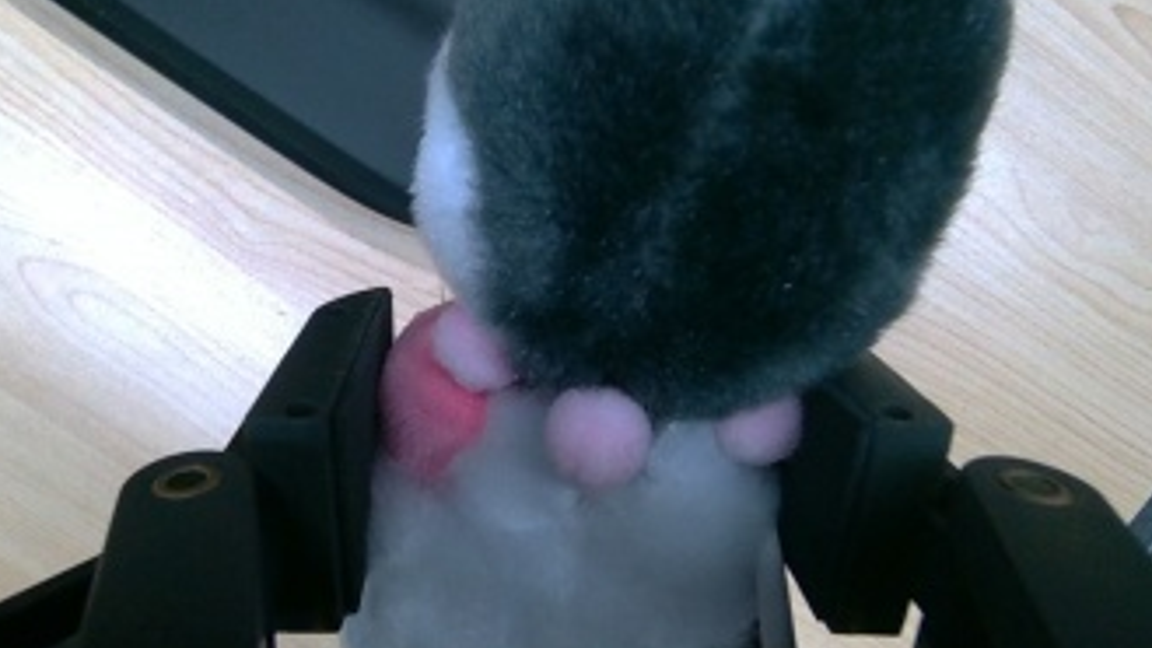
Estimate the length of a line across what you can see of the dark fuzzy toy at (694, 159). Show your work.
Real size ~ 4.4 cm
Edge pixels: (477, 159), (971, 159)
Size in the image = 971 - 477 = 494 px
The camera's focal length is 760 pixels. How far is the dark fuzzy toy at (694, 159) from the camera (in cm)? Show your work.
Distance = focal length * real size / size in the image = 760 * 4.4 / 494 = 6.8 cm
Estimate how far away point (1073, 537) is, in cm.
6.3
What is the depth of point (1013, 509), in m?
0.067
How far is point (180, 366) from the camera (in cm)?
28.5
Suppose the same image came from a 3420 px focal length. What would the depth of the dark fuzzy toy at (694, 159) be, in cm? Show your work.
Distance = focal length * real size / size in the image = 3420 * 4.4 / 494 = 30.5 cm
